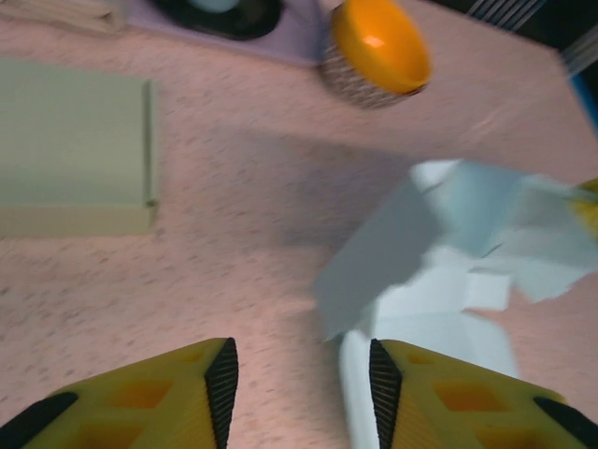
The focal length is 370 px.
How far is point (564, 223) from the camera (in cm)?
25.6
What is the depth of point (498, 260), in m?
0.331
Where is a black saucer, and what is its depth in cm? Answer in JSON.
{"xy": [252, 19], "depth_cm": 37.0}
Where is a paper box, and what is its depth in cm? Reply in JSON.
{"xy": [78, 154], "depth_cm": 21.9}
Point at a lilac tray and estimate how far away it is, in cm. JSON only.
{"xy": [295, 41], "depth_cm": 39.7}
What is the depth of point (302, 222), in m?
0.313
